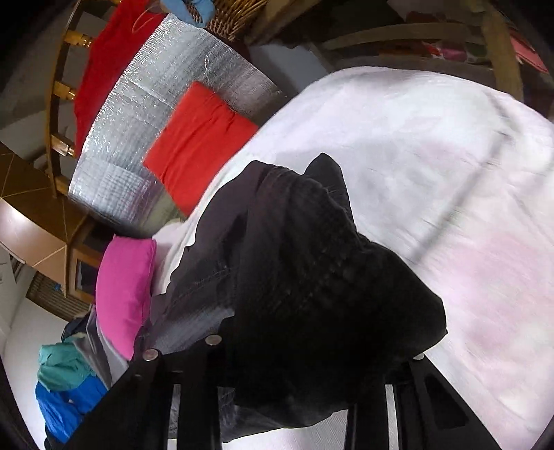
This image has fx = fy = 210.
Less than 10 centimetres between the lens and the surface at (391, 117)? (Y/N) N.
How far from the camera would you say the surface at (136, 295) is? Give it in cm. Estimated at 45.1 centimetres.
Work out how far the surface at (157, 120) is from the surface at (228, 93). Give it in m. Looks like 0.306 metres.
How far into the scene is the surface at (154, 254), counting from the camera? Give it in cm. Looks like 47.1 centimetres.
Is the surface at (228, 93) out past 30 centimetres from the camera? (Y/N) Y.
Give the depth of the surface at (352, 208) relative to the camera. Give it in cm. Estimated at 20.4 centimetres.
